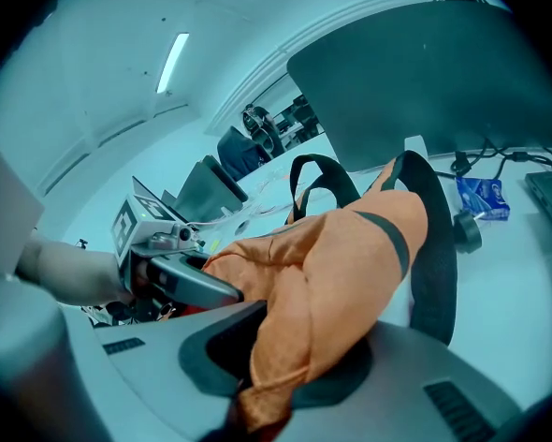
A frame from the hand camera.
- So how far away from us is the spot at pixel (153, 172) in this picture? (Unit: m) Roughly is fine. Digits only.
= 2.26
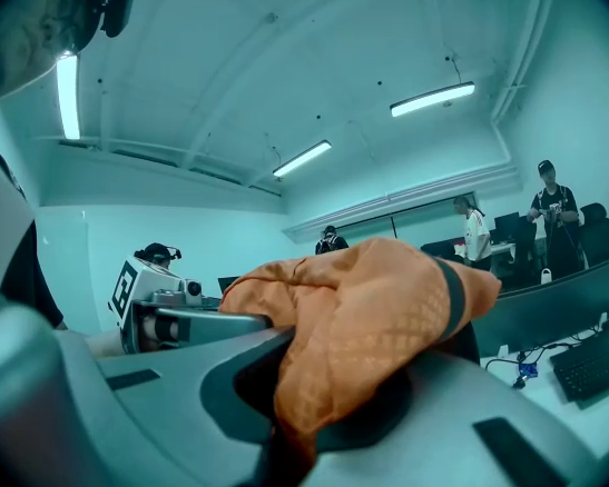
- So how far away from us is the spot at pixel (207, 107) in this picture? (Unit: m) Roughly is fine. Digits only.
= 1.76
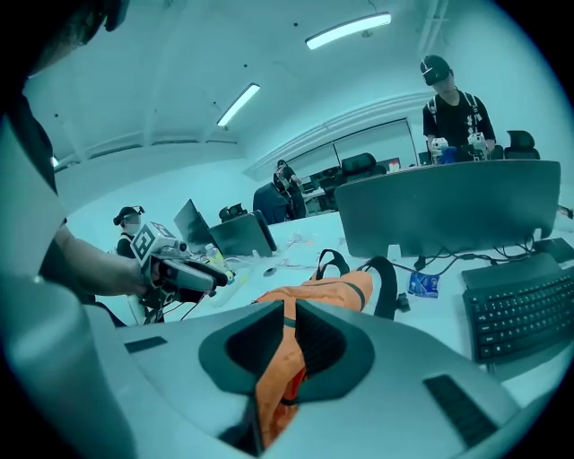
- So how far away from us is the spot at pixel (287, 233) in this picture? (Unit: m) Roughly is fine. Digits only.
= 0.96
